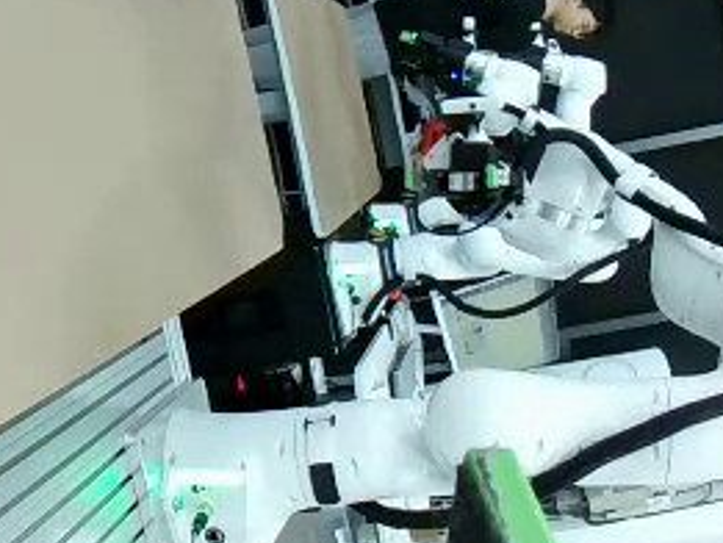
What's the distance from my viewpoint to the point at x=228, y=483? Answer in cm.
Somewhere near 103.1 centimeters.
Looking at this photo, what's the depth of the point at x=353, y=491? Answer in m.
1.043 meters, roughly.
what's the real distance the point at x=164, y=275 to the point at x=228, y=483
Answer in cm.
33.3 centimeters or so.
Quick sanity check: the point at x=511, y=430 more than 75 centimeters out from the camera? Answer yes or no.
Yes.
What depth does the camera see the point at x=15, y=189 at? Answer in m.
That's 0.555 meters.
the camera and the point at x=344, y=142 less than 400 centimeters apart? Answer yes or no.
Yes.
